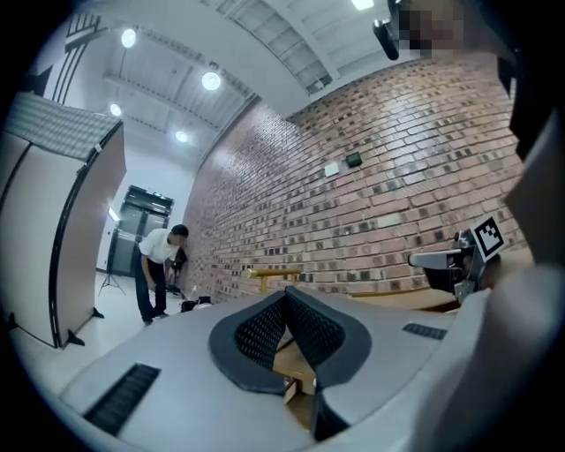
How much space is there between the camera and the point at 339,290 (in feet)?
1.989

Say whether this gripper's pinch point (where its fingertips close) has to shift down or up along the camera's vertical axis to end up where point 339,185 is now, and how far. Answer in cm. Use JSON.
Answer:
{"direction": "up", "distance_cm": 28.1}

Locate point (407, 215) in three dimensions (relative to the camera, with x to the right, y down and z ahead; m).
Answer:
(0.573, -0.034, 0.487)

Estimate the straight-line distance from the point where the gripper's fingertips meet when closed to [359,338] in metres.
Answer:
0.069

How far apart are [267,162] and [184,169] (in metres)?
5.219

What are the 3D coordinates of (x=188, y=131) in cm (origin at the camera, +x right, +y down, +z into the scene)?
(-366.8, -354.9, 386.2)

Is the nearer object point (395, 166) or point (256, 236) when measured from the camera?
point (395, 166)

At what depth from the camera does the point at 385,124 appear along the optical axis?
0.619 m

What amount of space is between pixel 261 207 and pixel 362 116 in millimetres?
1117

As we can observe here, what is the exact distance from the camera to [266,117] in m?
1.794

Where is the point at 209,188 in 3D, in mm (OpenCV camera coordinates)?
(-1621, -759, 2646)

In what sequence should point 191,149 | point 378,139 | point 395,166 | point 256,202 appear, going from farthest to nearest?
point 191,149, point 256,202, point 378,139, point 395,166

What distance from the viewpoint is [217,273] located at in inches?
57.39

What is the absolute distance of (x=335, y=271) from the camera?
648 millimetres

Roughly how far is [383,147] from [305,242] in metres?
0.754

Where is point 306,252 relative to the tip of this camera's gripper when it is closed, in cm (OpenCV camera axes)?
(13.1, 12.3, 68.1)

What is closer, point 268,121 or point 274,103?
point 274,103

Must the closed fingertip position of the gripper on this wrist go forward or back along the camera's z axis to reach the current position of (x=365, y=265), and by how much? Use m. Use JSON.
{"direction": "forward", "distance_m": 0.454}

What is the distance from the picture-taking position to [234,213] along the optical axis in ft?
5.037

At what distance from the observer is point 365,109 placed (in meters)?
0.725

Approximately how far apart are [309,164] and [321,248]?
636 millimetres

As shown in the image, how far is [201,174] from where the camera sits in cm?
402.2

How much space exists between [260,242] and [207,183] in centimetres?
281.4

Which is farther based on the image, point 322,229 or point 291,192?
point 291,192

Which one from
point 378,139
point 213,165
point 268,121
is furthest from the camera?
point 213,165

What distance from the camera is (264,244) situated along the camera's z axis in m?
1.048

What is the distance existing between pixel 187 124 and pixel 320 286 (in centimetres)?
618.1
